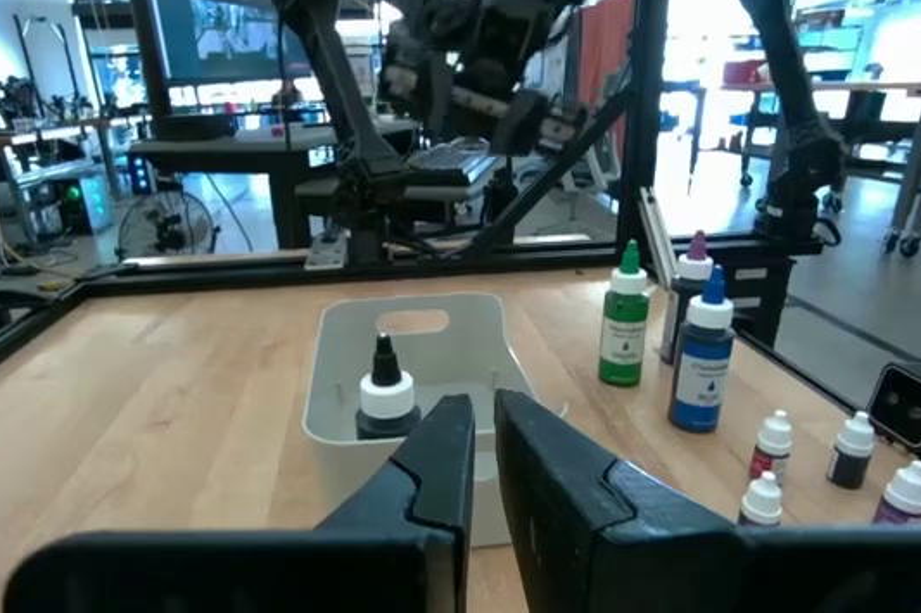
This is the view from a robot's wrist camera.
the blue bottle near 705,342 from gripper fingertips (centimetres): 33
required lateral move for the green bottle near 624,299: right
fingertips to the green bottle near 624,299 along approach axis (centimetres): 33
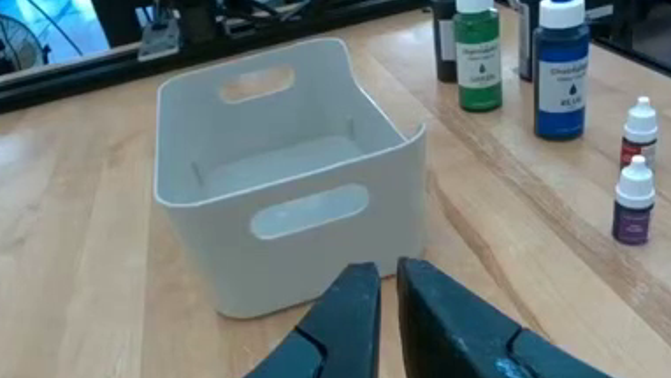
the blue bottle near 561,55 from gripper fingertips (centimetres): 32
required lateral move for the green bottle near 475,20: right
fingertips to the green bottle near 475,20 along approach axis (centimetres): 35
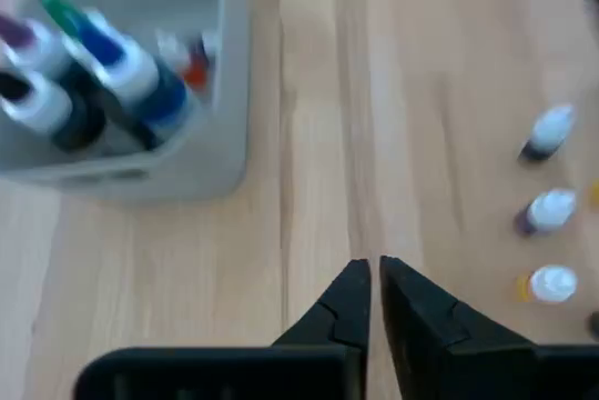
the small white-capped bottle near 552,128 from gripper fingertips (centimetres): 14
